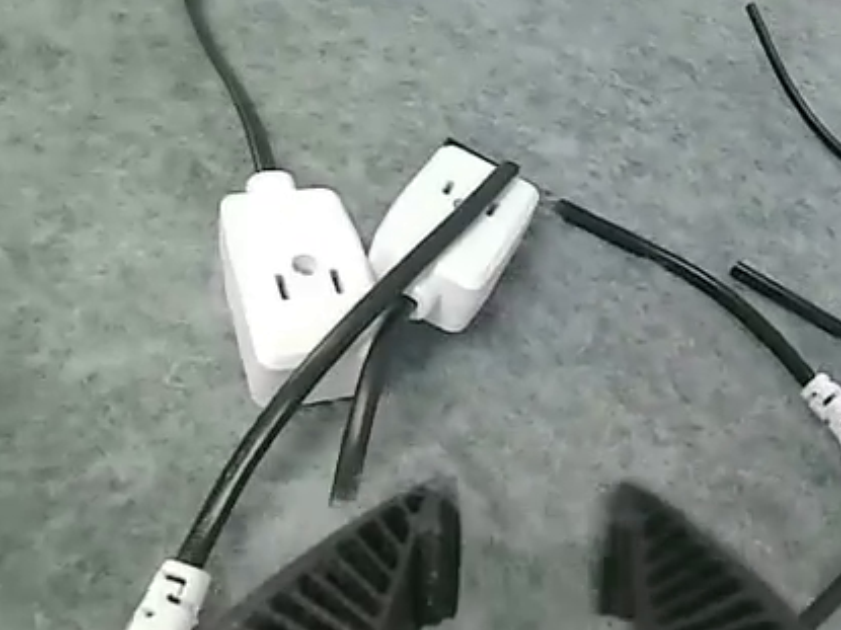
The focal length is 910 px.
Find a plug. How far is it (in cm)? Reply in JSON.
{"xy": [294, 264], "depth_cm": 20.6}
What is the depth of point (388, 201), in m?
0.25
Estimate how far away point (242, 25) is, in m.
0.27
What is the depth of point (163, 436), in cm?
19.1
